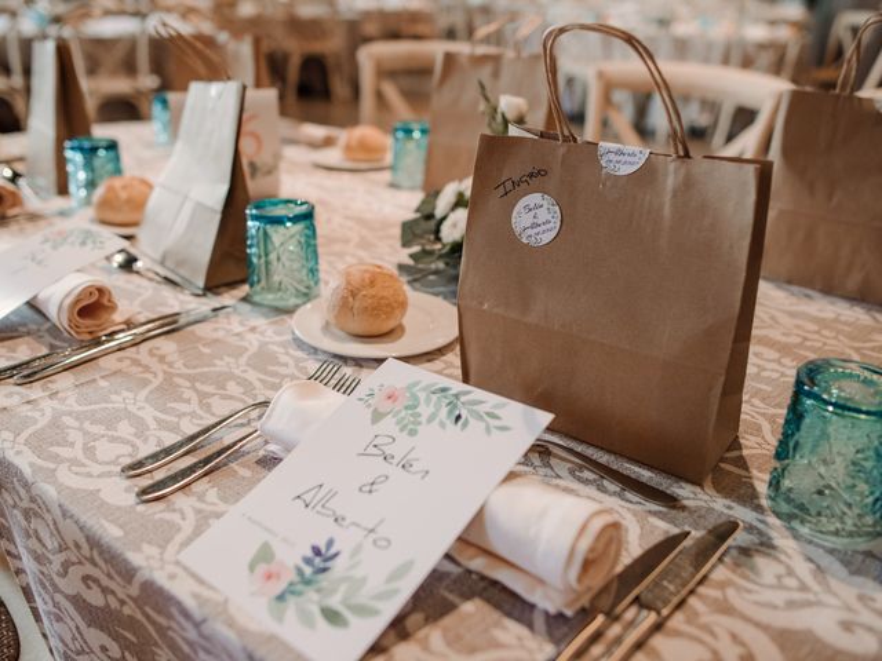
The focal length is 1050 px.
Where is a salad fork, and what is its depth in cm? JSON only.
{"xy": [214, 427], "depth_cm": 76.8}
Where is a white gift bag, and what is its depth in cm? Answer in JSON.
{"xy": [201, 192], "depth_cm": 107.4}
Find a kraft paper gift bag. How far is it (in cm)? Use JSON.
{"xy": [616, 284], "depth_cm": 72.5}
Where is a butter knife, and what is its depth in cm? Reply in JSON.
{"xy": [115, 344], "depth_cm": 91.2}
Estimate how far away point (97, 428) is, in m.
0.783
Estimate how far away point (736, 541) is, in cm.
68.6
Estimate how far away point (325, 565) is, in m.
0.624
